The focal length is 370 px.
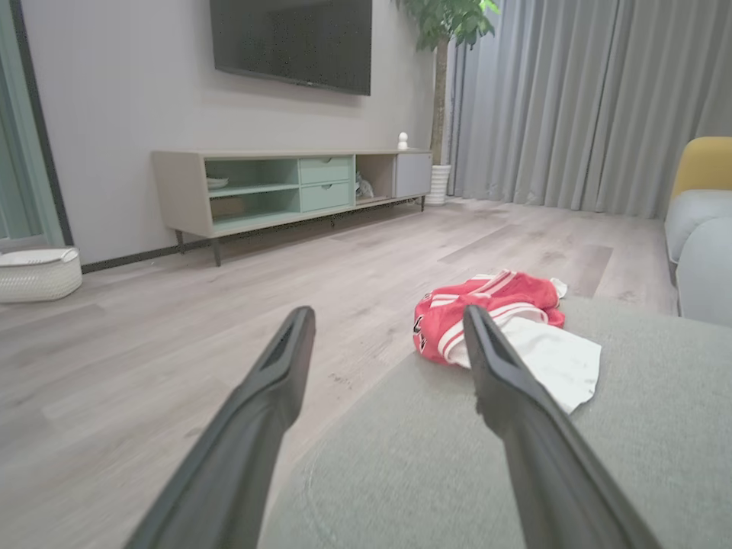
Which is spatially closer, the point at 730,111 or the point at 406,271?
the point at 406,271

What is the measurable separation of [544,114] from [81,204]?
3575 mm

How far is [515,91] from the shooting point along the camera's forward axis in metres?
3.502

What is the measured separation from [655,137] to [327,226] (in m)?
2.800

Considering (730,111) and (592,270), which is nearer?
(592,270)

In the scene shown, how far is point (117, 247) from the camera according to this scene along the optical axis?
177.7 centimetres

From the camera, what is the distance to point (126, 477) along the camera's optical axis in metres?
0.672

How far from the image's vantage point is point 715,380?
0.967 feet

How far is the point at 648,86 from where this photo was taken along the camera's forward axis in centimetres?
287.9

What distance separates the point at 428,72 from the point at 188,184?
2613 mm

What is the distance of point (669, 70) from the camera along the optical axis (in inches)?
109.18

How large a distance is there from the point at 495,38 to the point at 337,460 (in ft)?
13.768

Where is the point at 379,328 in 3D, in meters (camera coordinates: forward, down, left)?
(1.208, 0.176, -0.046)

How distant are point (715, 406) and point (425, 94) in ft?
12.002

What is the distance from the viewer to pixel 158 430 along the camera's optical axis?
787 mm

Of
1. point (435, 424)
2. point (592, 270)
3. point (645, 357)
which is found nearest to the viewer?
point (435, 424)

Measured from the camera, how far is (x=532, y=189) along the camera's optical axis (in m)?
3.600

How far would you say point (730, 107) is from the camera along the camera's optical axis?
2.591 m

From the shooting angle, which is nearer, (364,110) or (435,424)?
(435,424)

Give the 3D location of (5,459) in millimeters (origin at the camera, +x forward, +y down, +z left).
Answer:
(707, 358, 699)

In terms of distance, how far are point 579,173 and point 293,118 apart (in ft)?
8.520

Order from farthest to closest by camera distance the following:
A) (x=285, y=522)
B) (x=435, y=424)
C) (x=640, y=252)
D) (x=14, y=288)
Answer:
(x=640, y=252)
(x=14, y=288)
(x=435, y=424)
(x=285, y=522)

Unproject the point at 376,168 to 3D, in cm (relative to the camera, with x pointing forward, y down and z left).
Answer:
(281.1, -79.3, -8.4)
